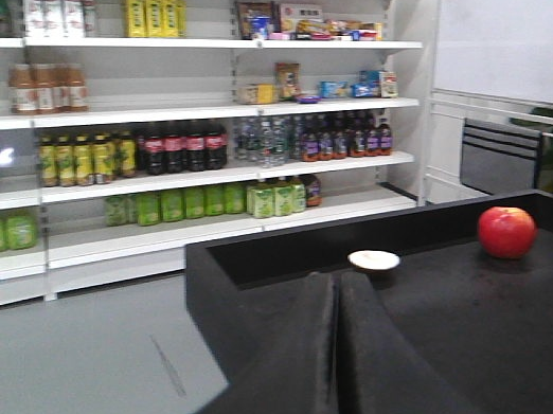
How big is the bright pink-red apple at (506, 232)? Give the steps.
Real size ≈ 9.4 cm
Edges: (478, 232), (536, 232)
Size in pixels = 536 − 478 = 58 px
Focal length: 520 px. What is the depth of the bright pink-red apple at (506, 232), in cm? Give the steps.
Distance = focal length × real size ÷ size in pixels = 520 × 9.4 ÷ 58 = 84.3 cm
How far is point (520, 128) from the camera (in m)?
1.982
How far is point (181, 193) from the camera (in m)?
2.492
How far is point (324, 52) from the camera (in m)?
2.825
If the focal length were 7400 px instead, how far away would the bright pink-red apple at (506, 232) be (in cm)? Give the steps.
Distance = focal length × real size ÷ size in pixels = 7400 × 9.4 ÷ 58 = 1199.3 cm
